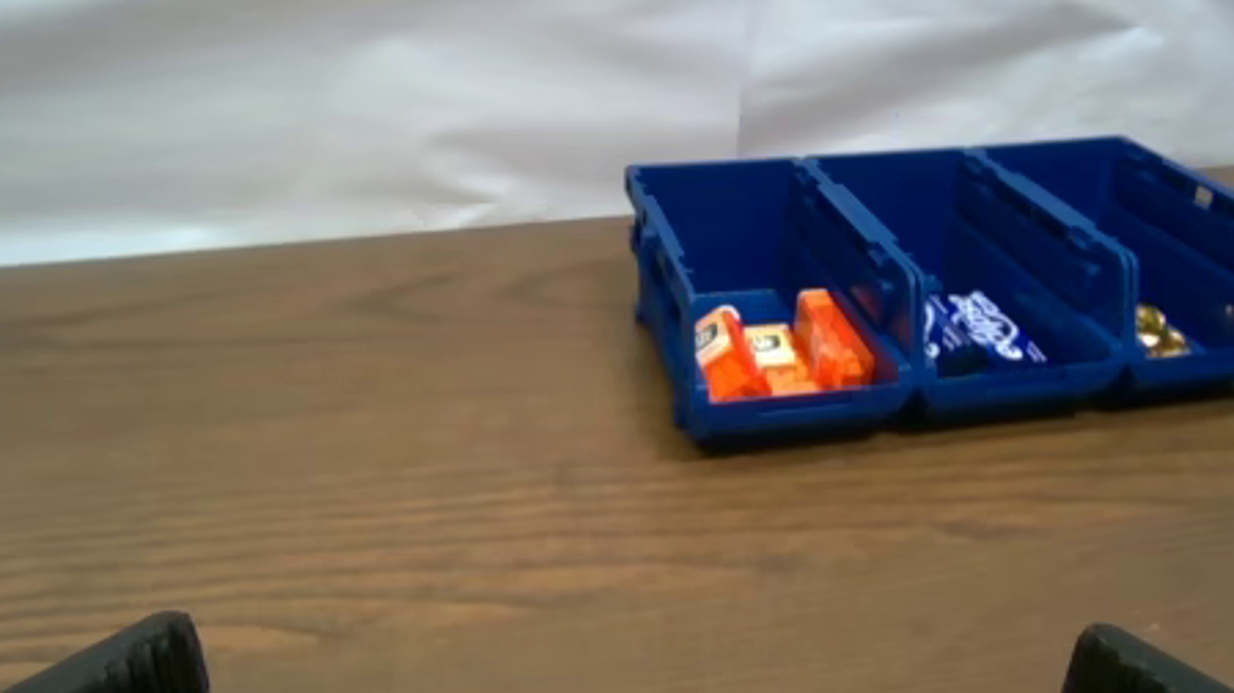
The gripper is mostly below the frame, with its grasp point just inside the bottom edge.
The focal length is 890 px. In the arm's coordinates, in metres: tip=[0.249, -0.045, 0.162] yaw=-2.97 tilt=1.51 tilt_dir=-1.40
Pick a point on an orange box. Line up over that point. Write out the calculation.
Orange box: pixel (839, 358)
Going straight down, the gripper lands: below the image
Offset right in the image ≈ 0.085 m
Offset up in the image ≈ 0.290 m
Image right, in the arm's axes = (cos(yaw), sin(yaw)) = (cos(-2.97), sin(-2.97)) = (-0.985, -0.171)
Image up, in the arm's axes = (-sin(yaw), cos(yaw)) = (0.171, -0.985)
Move = offset right × image right + offset up × image up = 0.085 × (-0.985, -0.171) + 0.290 × (0.171, -0.985) = (-0.034, -0.300) m
New position = tip + move = (0.249, -0.045) + (-0.034, -0.300) = (0.215, -0.345) m
Distance to move = √((-0.034)² + (-0.300)²) = 0.302 m
Lined up before the move (within 0.02 m)? 0.302 ≥ 0.02, so no
